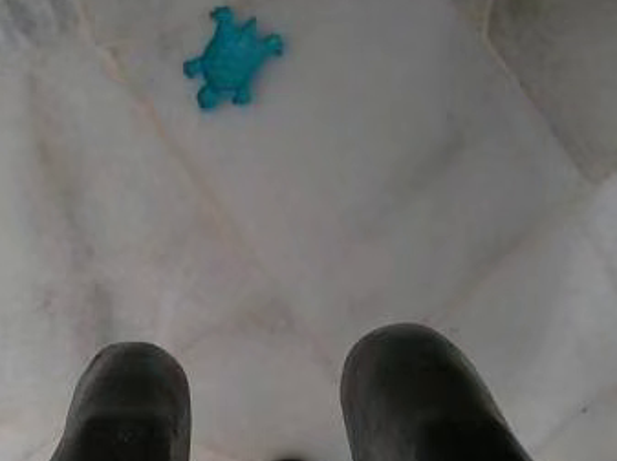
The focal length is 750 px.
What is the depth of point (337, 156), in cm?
67.6
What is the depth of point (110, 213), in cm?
67.6
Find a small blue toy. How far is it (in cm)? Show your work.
Position in the image: (235, 53)
Edge pixels: (199, 105), (256, 19)
Span in the image = √((256 - 199)² + (105 - 19)²) = 103 px
Actual span ≈ 9.3 cm
Depth = focal length × actual span / span in the image = 750 × 9.3 / 103 = 67.7 cm
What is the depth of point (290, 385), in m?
0.663
